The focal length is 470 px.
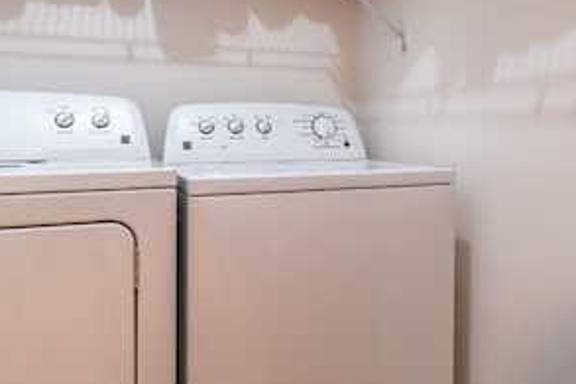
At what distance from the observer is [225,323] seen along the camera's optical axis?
1.07m

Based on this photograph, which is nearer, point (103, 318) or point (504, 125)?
point (103, 318)

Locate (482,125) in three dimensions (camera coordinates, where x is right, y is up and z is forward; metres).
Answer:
(0.54, 0.19, 1.34)

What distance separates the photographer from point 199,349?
3.46 feet

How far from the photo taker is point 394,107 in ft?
5.68

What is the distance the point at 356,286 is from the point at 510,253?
427mm

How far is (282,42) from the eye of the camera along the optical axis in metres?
1.84

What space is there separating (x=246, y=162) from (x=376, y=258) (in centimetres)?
53

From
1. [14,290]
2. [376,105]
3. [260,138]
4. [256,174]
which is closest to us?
[14,290]

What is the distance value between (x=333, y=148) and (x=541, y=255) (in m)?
0.71

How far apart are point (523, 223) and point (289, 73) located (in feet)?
3.38

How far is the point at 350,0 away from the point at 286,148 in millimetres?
796

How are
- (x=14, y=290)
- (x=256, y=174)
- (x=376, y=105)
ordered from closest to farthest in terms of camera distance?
1. (x=14, y=290)
2. (x=256, y=174)
3. (x=376, y=105)

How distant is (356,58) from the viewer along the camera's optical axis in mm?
1964

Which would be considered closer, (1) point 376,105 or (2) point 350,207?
(2) point 350,207

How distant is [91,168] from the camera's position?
3.56 ft

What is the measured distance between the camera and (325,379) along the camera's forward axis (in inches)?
46.5

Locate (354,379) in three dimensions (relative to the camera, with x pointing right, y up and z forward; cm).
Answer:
(16, -45, 121)

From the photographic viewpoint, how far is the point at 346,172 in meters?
1.20

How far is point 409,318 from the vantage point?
1.26 metres

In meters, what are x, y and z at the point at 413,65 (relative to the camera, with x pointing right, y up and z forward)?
(0.43, 0.44, 1.62)

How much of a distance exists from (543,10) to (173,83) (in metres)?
1.18
